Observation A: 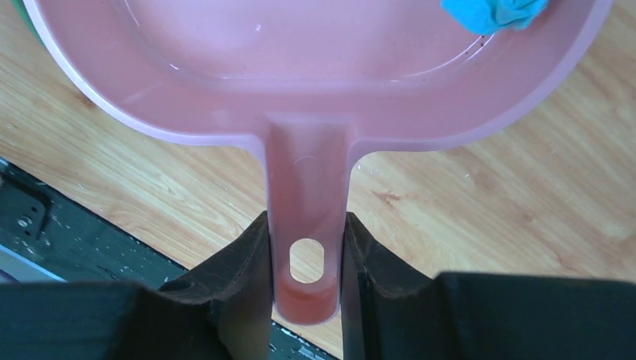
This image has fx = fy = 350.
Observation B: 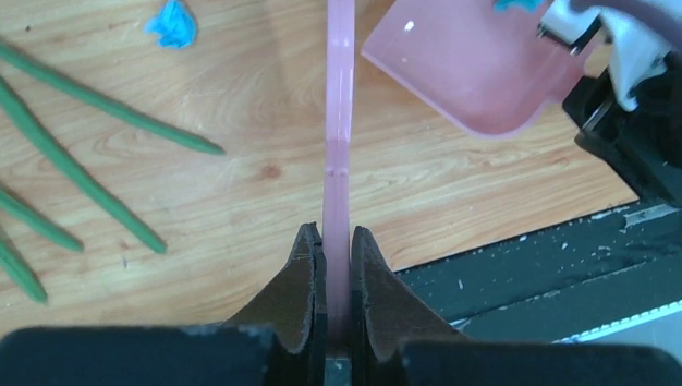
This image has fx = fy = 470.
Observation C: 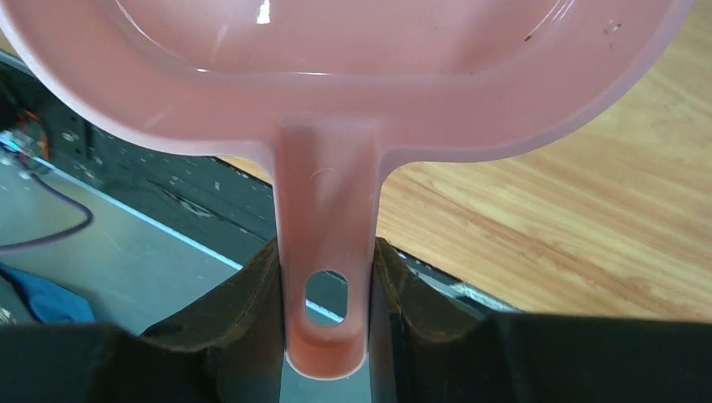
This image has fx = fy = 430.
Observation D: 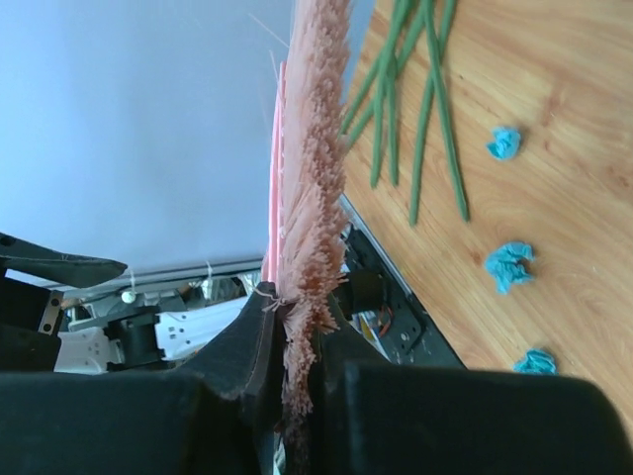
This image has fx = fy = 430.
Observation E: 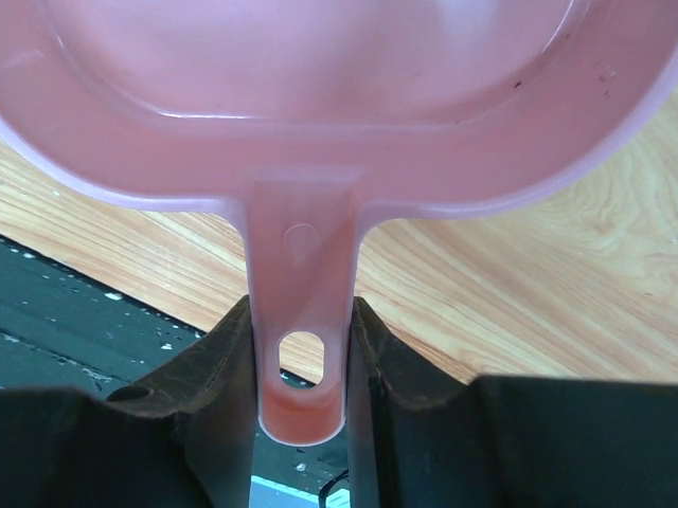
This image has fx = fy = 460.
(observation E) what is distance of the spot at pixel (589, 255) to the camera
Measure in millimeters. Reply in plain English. It's roughly 216 millimetres from the lens.
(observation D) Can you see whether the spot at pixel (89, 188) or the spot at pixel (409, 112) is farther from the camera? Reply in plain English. The spot at pixel (89, 188).
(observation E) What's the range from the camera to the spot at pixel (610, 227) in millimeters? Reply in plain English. Roughly 206 millimetres.
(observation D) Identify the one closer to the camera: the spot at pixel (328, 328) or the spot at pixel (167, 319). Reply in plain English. Should be the spot at pixel (328, 328).
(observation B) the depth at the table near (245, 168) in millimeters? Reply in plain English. Roughly 380 millimetres.
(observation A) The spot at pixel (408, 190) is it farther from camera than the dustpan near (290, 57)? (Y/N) Y.
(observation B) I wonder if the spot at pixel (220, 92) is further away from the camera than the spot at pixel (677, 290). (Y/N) N.
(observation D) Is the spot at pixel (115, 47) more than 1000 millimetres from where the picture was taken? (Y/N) N.
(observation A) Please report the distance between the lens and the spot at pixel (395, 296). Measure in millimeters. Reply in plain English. Close to 46 millimetres.
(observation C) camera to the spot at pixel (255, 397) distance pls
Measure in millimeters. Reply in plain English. Approximately 74 millimetres.
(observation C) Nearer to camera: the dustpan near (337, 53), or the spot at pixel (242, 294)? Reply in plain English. Pretty sure it's the spot at pixel (242, 294).
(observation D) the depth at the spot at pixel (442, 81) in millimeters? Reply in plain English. Approximately 490 millimetres.
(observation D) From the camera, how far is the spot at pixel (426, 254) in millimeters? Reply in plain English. It's about 554 millimetres away.
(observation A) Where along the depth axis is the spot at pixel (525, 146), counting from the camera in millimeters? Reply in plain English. Estimated at 252 millimetres.
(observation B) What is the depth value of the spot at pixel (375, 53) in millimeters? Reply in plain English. Roughly 350 millimetres from the viewpoint.
